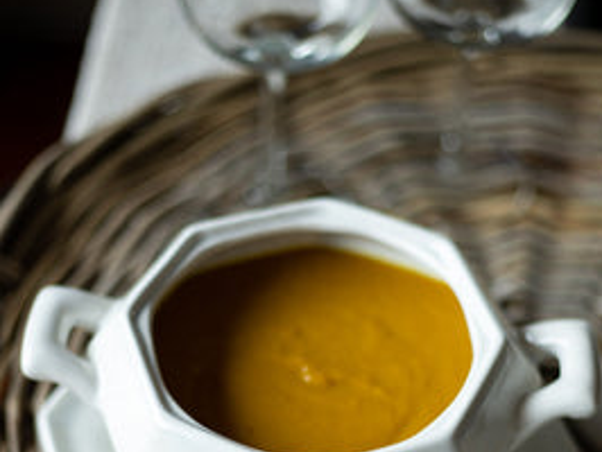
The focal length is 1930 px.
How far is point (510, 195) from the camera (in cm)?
107.4
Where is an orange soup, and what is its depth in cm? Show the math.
Position in the image: (313, 351)
Edges: (155, 346), (469, 355)
Apparent size = √((469 − 155)² + (355 − 346)²) = 314 px
True size ≈ 13.8 cm
Distance = focal length × true size / apparent size = 1930 × 13.8 / 314 = 84.8 cm
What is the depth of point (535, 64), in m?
1.135
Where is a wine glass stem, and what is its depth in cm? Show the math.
Position in the image: (274, 132)
Edges: (272, 68), (274, 195)
Apparent size = √((274 − 272)² + (195 − 68)²) = 127 px
True size ≈ 7.0 cm
Distance = focal length × true size / apparent size = 1930 × 7.0 / 127 = 106.4 cm
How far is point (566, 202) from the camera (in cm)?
106.9
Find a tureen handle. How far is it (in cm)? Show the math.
Position in the image: (57, 335)
Edges: (59, 383), (66, 288)
Apparent size = √((66 − 59)² + (383 − 288)²) = 95 px
True size ≈ 4.2 cm
Distance = focal length × true size / apparent size = 1930 × 4.2 / 95 = 85.3 cm
